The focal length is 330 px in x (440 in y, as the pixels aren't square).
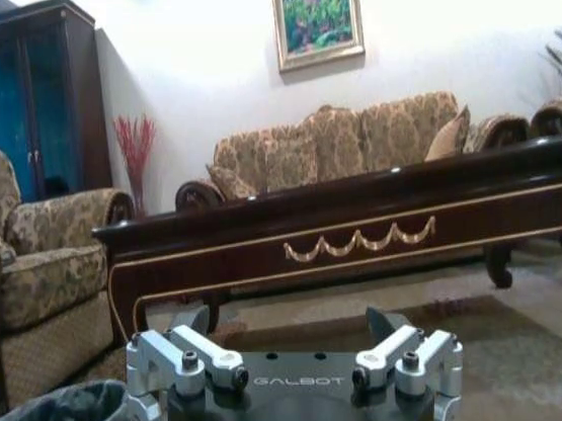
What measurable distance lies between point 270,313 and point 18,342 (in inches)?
45.07

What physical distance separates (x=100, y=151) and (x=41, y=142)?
48.6 cm

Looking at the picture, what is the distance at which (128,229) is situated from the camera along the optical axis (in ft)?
3.412

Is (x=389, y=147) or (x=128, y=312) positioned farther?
(x=389, y=147)

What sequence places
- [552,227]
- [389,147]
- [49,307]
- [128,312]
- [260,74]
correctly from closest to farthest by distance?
[552,227]
[128,312]
[49,307]
[389,147]
[260,74]

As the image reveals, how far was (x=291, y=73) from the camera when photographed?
3040mm

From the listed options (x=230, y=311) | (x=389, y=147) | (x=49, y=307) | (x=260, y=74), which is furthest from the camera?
(x=260, y=74)

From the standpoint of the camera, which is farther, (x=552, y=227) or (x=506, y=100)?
(x=506, y=100)

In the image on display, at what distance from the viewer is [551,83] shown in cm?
280.8

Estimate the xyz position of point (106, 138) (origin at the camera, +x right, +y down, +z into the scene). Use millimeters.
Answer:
(-1736, -542, 3198)

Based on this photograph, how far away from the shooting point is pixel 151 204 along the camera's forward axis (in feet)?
10.388

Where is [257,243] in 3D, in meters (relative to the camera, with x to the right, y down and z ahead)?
(-0.074, 0.077, 1.032)

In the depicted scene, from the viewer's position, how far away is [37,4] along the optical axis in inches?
109.32

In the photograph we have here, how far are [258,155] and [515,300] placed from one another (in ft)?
6.174

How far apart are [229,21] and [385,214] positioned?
2618 millimetres

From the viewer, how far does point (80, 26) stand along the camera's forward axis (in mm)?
2965

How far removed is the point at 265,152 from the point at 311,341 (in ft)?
4.856

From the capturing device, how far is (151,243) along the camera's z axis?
1068mm

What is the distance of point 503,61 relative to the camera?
9.348 ft

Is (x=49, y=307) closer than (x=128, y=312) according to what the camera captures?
No

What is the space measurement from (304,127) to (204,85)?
106.0 cm

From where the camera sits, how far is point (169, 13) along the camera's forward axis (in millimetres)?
3136

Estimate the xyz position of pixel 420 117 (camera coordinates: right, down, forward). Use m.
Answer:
(1.103, -0.551, 2.613)
